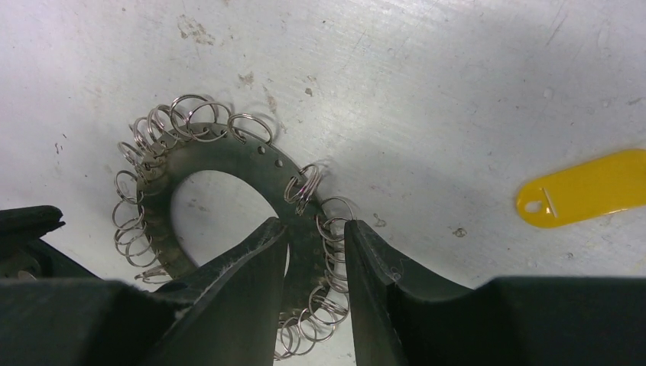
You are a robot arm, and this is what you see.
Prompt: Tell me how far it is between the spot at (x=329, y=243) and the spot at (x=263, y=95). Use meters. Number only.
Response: 0.08

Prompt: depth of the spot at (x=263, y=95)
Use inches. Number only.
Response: 6

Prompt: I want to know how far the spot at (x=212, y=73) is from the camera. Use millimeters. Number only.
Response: 166

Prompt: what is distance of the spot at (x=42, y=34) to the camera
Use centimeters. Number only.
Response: 20

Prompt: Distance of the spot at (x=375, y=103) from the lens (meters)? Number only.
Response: 0.14

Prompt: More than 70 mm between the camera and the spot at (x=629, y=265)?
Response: Yes.

